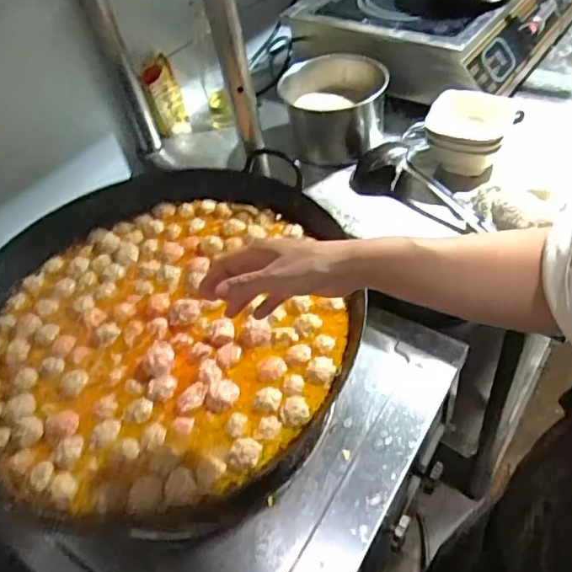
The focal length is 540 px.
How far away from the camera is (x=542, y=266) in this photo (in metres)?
0.380

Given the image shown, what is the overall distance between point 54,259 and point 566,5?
101.4 centimetres

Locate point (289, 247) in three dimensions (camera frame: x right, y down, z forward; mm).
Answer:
(4, -32, 439)

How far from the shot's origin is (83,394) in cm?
60.7

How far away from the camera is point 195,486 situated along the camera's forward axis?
1.693 ft

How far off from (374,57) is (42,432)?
2.357ft

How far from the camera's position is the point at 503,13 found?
86.6 centimetres

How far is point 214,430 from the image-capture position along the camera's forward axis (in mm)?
557

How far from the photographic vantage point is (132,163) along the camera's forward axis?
980 mm

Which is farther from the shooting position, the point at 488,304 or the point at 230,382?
the point at 230,382

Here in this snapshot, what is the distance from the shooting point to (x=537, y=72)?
928 millimetres

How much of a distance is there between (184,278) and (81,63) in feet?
1.361

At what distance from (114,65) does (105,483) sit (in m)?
0.639

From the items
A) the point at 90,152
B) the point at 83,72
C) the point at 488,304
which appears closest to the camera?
the point at 488,304

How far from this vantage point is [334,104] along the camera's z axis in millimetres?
901

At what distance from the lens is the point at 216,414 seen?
1.858ft

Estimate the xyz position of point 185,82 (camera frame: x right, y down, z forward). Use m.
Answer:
(-0.193, -0.396, 1.046)

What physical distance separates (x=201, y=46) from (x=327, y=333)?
0.607m

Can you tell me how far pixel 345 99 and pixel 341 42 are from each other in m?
0.141

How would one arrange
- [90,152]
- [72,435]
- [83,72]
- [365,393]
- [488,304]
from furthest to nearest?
1. [90,152]
2. [83,72]
3. [365,393]
4. [72,435]
5. [488,304]

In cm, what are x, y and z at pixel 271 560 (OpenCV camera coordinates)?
(-1.4, 30.1, 61.4)

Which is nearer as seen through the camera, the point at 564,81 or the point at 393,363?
the point at 393,363

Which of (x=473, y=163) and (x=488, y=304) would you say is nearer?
(x=488, y=304)
